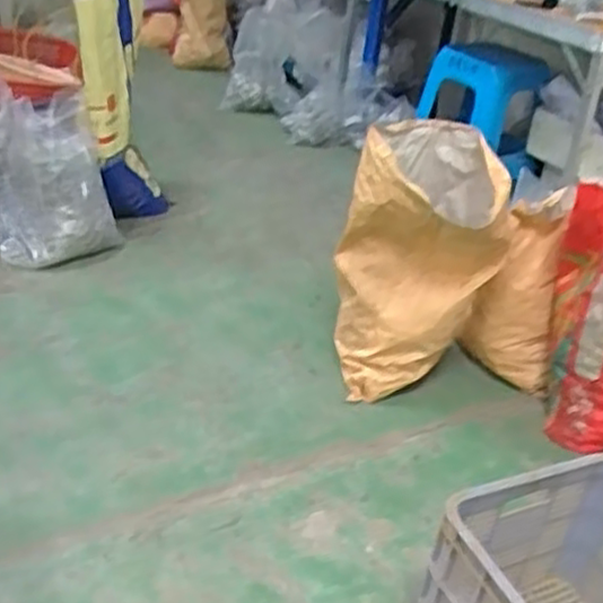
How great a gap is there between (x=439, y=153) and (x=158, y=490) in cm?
87.4

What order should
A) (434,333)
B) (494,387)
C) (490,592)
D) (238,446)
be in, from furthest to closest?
1. (494,387)
2. (434,333)
3. (238,446)
4. (490,592)

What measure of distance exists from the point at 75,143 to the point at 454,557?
1468mm

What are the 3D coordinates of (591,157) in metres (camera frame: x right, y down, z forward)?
(0.823, -0.407, 2.279)

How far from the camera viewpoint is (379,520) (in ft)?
4.577

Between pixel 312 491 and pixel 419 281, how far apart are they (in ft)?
1.601

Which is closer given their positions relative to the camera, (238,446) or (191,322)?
(238,446)

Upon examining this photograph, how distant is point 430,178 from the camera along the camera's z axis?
167.6 cm

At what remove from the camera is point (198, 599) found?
4.042 ft

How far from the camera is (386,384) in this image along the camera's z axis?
67.09 inches

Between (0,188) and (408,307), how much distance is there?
110.2 centimetres

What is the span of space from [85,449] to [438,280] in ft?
2.580

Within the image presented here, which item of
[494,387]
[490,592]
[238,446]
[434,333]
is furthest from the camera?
[494,387]

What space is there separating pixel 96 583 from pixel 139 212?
1290mm

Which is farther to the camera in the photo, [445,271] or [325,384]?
[325,384]

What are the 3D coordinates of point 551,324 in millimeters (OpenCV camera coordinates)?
(535, 50, 1690)

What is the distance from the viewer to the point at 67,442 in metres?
1.559

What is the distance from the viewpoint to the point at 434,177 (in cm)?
167.4

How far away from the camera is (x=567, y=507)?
47.21 inches

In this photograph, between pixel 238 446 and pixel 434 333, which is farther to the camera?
pixel 434 333

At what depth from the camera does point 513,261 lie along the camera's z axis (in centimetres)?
169.0

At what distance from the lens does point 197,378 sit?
1675 millimetres

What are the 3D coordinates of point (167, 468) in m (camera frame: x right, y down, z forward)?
(-0.246, 0.306, 1.432)
